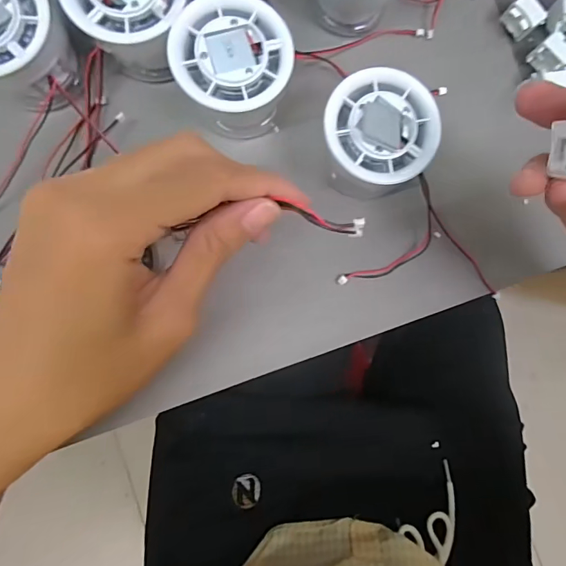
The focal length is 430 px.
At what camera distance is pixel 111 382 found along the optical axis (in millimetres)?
153

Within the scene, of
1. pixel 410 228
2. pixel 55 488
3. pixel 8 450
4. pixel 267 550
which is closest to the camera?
pixel 8 450

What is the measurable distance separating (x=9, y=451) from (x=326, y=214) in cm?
17.9

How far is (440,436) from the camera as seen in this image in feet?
1.441

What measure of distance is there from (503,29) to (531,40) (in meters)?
0.020

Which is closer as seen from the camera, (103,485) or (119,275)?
(119,275)

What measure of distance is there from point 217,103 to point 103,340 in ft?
0.393

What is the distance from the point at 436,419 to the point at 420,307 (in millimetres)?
241

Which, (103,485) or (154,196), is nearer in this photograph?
(154,196)

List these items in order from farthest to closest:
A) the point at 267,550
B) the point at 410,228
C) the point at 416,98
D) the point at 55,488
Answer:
the point at 55,488 > the point at 267,550 > the point at 410,228 > the point at 416,98

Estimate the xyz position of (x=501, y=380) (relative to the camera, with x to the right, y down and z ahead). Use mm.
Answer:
(269, 115, 507)

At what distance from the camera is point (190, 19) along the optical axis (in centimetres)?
19.5

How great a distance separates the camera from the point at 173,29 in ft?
0.635

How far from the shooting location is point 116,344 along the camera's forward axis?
0.147m

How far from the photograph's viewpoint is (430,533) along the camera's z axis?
0.383 m

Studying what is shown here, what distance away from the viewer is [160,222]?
0.452 feet

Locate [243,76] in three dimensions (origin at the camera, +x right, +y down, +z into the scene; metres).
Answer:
(-0.018, -0.099, 0.195)

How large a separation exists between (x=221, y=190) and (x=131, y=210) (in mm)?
31

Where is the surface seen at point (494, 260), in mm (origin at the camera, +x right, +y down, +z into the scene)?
(135, -16, 256)

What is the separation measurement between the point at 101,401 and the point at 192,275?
0.164 ft

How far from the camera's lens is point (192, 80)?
0.200m

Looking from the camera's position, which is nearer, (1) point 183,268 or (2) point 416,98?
(1) point 183,268

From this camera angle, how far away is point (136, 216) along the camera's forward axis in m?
0.132
